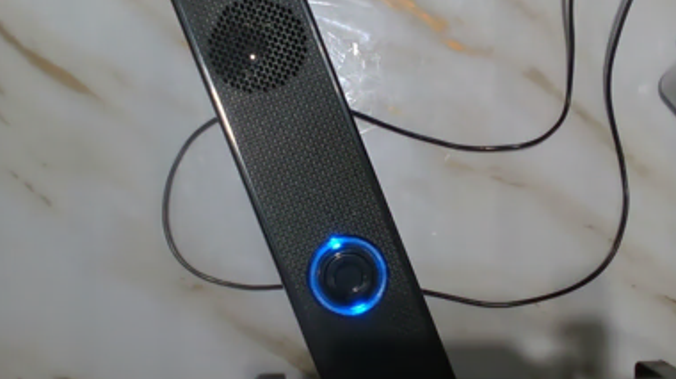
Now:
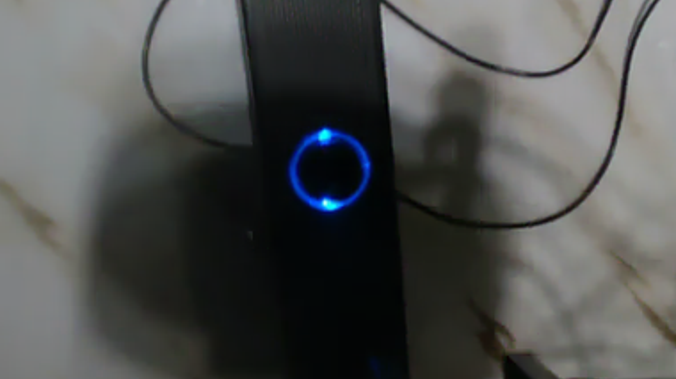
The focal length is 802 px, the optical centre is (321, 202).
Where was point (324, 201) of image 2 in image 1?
[352, 307]
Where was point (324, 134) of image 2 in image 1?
[334, 242]
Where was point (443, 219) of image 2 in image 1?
[484, 305]
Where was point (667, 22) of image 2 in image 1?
[635, 64]
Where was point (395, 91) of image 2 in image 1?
[400, 195]
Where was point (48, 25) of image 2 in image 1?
[77, 221]
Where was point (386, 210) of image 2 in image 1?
[414, 301]
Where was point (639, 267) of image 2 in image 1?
out of view
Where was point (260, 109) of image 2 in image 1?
[269, 234]
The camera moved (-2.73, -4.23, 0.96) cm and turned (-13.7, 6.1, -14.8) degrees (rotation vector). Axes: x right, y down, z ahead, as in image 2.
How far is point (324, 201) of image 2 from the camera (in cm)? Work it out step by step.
Match in image 1: (352, 307)
Lens distortion: small
Corrected for the turn = (352, 307) rotated by (13.7, -6.1, 14.8) degrees = (264, 110)
Disparity in y = 110 − 201 = -91 px
Pixels from centre = 110 − 202 = -92 px
Depth = (focal length × move down − pixels from centre × move ahead) / disparity = (802 × (-4.23) − (-92) × 0.96) / (-91) = (-3392.46 − (-88.32)) / (-91) = -3304.14 / (-91) = 36.3 cm
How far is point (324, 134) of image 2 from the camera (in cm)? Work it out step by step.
Match in image 1: (334, 242)
Lens distortion: small
Corrected for the turn = (334, 242) rotated by (13.7, -6.1, 14.8) degrees = (263, 41)
Disparity in y = 41 − 134 = -93 px
Pixels from centre = 41 − 202 = -161 px
Depth = (focal length × move down − pixels from centre × move ahead) / disparity = (802 × (-4.23) − (-161) × 0.96) / (-93) = (-3392.46 − (-154.56)) / (-93) = -3237.9 / (-93) = 34.8 cm
